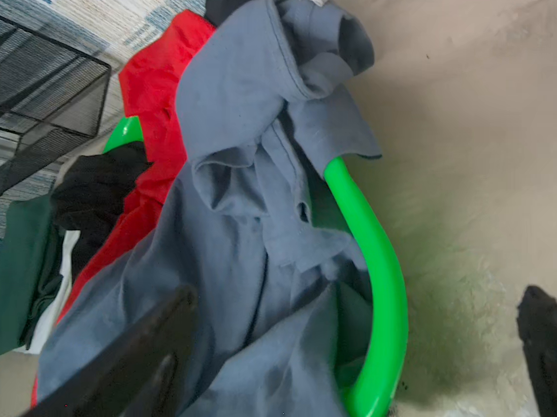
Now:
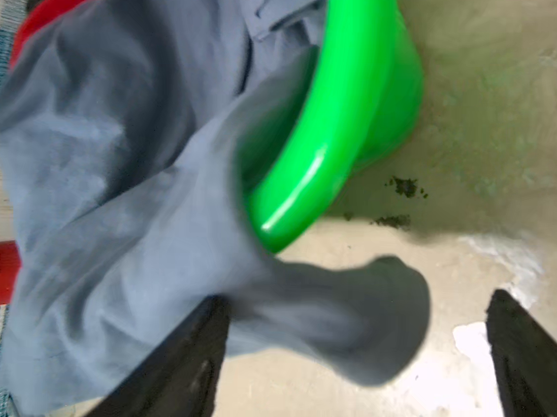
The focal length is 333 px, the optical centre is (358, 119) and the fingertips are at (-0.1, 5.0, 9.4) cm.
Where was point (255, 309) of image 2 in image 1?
out of view
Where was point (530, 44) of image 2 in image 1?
[452, 275]
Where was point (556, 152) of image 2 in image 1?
[480, 347]
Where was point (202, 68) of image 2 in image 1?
[222, 287]
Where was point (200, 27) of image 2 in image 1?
[223, 254]
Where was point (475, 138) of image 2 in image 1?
[432, 339]
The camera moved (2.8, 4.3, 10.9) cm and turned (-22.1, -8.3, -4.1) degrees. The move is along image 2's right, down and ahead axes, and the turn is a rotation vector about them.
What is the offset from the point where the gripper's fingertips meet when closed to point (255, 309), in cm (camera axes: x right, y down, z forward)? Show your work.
Match in image 1: out of view, so can't triangulate
Depth ≈ 8.3 cm
Right of the camera ≈ -2.6 cm
Down from the camera ≈ 4.5 cm
Offset = (right, down, depth) - fingertips = (-2.6, 4.5, 8.3) - (-0.1, 5.0, 9.4) = (-2.5, -0.5, -1.1) cm
Would closing now pinch that exact spot? maybe
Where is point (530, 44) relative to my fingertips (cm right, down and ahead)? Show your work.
Match in image 1: (452, 275)
Lens distortion: small, but non-square pixels can throw off triangulation
Depth ≈ 13.5 cm
Right of the camera ≈ 7.0 cm
Down from the camera ≈ -2.8 cm
Offset = (right, down, depth) - fingertips = (7.0, -2.8, 13.5) - (-0.1, 5.0, 9.4) = (7.1, -7.8, 4.1) cm
Would closing now pinch that exact spot? no
